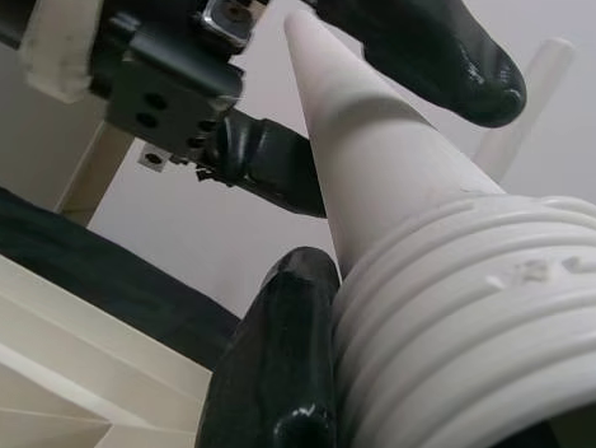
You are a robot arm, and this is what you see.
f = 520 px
**Figure out the depth difference between the surface at [249, 13] and the closer surface at [311, 309]
No need to be exact. Answer in a sentence.**
The depth of the surface at [249, 13] exceeds that of the surface at [311, 309] by 5 centimeters.

**does the surface at [535, 395] sit closer to the lens than the surface at [200, 316] does**
yes

**Depth of the surface at [525, 433] from the viewer? No need to be exact. Answer in a sentence.**
The camera sees the surface at [525, 433] at a depth of 6 centimeters.

**Depth to the surface at [184, 306], please. No need to be exact. Answer in a sentence.**
Seen from the camera, the surface at [184, 306] lies at a depth of 60 centimeters.

